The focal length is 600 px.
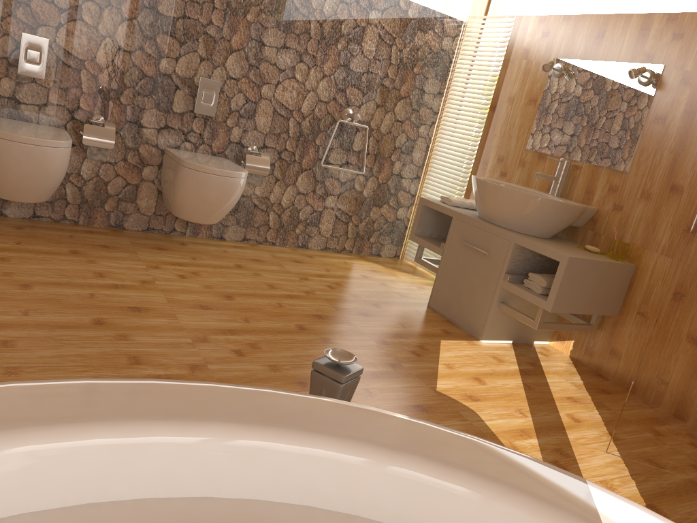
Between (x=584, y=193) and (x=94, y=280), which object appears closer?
(x=94, y=280)

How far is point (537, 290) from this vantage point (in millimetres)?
2854

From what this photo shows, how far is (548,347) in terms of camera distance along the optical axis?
3.25m

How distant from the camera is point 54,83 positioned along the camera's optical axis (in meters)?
3.05

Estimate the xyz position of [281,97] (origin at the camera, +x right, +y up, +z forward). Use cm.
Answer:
(-40, 99, 364)

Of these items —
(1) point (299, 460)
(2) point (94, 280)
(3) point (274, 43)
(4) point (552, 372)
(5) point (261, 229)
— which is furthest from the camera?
(5) point (261, 229)

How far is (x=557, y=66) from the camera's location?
3400mm

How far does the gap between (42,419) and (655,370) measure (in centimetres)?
206

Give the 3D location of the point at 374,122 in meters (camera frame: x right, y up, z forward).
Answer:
(0.17, 0.92, 4.00)

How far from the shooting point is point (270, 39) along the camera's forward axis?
3500 mm

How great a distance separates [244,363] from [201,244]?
1.56 meters

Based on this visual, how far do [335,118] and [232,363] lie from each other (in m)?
2.17

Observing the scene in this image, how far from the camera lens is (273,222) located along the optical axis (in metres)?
3.88

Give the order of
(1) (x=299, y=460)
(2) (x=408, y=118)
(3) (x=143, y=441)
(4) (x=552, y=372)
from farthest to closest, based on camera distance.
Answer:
(2) (x=408, y=118), (4) (x=552, y=372), (1) (x=299, y=460), (3) (x=143, y=441)

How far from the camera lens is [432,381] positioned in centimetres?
242

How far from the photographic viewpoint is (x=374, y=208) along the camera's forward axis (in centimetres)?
422

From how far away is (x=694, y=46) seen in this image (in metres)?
2.76

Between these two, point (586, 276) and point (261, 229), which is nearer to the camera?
point (586, 276)

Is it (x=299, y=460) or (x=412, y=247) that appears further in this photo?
(x=412, y=247)

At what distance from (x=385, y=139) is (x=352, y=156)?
0.27 meters

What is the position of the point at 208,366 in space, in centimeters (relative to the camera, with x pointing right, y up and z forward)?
(-48, -36, 207)

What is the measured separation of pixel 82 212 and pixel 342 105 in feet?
5.52

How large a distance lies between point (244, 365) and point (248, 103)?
76.0 inches
